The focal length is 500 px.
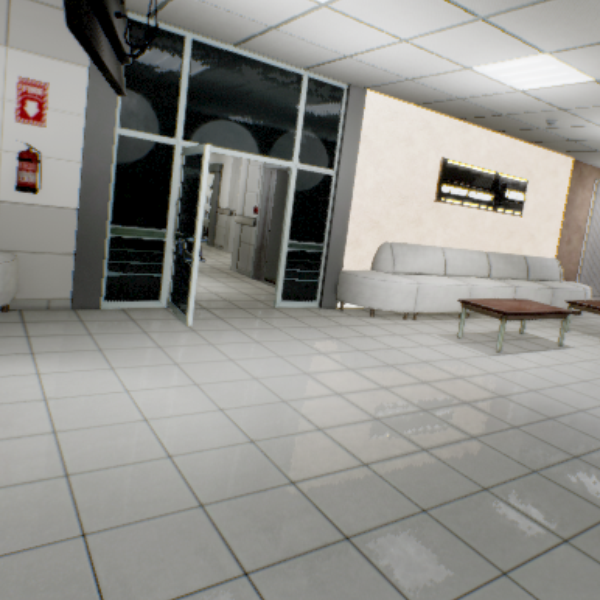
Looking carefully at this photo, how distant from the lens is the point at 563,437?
368cm

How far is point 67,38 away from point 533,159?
26.9ft

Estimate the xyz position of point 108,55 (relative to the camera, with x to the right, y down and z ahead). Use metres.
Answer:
(-1.00, -1.31, 2.69)

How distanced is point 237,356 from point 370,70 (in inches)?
156

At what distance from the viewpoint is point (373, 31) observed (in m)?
4.76

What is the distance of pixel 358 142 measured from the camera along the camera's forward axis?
718 centimetres

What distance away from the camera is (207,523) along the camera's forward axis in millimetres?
2380

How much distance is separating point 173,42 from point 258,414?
450 centimetres

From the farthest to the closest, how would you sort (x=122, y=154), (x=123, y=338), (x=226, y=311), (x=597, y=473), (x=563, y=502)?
(x=226, y=311), (x=122, y=154), (x=123, y=338), (x=597, y=473), (x=563, y=502)

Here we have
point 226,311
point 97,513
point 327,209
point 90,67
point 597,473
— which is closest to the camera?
point 97,513

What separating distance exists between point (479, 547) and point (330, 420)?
1434mm

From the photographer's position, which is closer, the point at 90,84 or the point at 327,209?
the point at 90,84

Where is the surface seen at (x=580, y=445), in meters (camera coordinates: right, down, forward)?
(2.10, 1.08, 3.57)

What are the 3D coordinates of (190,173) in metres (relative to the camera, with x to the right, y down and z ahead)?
(-1.23, -1.48, 5.83)

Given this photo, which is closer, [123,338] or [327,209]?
[123,338]

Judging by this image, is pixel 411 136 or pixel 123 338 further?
pixel 411 136

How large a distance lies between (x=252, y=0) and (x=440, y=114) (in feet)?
14.2

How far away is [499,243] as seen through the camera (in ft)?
30.7

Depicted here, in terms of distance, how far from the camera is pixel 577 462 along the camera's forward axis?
330cm

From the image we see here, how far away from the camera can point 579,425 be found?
3.96 metres

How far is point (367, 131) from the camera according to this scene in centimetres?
725

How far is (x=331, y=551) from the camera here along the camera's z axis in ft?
7.39

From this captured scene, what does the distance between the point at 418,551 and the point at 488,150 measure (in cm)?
803
